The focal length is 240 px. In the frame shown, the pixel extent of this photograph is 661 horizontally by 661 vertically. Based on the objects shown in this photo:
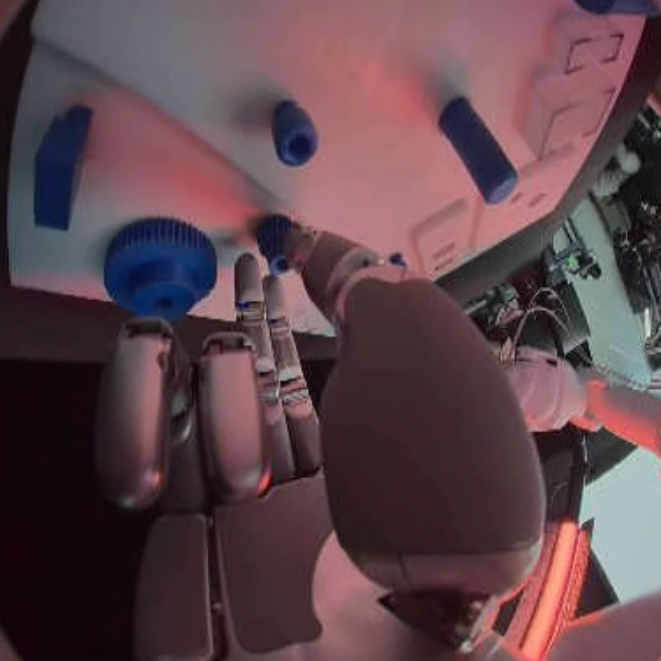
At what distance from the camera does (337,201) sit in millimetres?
121

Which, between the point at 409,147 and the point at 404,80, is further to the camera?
the point at 409,147

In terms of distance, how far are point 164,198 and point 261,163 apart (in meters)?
0.04

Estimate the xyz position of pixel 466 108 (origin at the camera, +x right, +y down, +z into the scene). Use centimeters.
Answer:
(5.6, -7.5, 7.3)

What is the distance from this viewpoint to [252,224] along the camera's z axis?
0.385 ft

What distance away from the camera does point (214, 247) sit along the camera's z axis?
0.388ft

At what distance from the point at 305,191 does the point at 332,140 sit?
0.03 metres

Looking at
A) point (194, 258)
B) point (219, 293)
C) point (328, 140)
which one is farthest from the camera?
point (219, 293)

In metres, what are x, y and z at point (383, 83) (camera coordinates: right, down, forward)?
(0.018, -0.070, 0.065)

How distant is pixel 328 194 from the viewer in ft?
0.37

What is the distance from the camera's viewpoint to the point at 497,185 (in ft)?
0.23

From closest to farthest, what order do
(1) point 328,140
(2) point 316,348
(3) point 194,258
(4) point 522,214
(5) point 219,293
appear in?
(1) point 328,140
(3) point 194,258
(5) point 219,293
(4) point 522,214
(2) point 316,348

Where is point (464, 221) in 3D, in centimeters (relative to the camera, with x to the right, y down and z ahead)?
(11.8, -7.8, 18.2)

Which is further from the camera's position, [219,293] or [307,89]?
[219,293]

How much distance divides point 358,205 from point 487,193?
0.07m

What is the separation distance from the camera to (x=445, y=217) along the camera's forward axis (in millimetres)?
169

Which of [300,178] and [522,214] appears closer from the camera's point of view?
[300,178]

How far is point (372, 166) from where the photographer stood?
10.2cm

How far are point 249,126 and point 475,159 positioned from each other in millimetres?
83

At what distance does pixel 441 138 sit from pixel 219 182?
104mm

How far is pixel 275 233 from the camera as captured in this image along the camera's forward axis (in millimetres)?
118

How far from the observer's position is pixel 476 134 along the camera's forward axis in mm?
71

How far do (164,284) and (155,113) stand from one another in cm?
6.4
